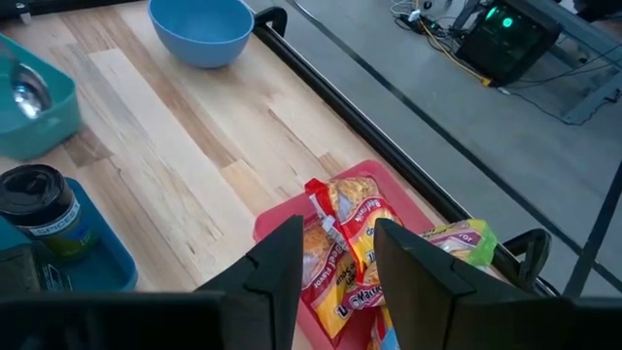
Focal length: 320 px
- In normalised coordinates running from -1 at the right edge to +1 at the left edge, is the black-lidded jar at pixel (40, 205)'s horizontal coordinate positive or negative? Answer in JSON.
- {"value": "positive"}
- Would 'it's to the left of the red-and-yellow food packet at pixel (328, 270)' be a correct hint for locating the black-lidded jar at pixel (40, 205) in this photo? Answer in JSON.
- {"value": "yes"}
